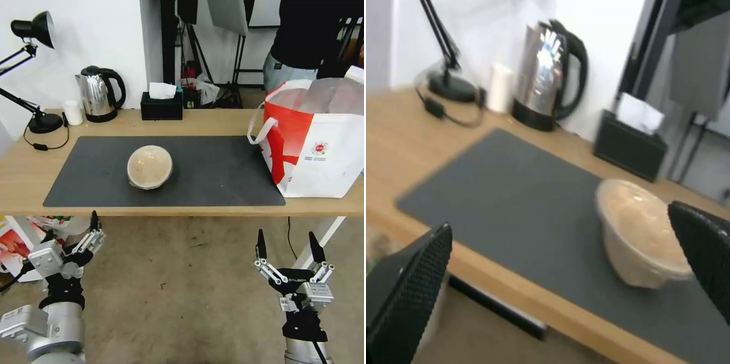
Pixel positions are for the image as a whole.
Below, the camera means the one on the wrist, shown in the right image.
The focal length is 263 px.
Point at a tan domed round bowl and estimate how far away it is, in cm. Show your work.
Location: (639, 237)
Edges: (618, 179), (658, 288)
Apparent size = sqrt((658 - 618)^2 + (288 - 179)^2) = 116 px
Actual size ≈ 16.8 cm
Depth = focal length * actual size / apparent size = 263 * 16.8 / 116 = 38.1 cm
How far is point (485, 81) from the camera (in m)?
0.907
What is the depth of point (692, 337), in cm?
31.6
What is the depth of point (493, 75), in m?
0.707
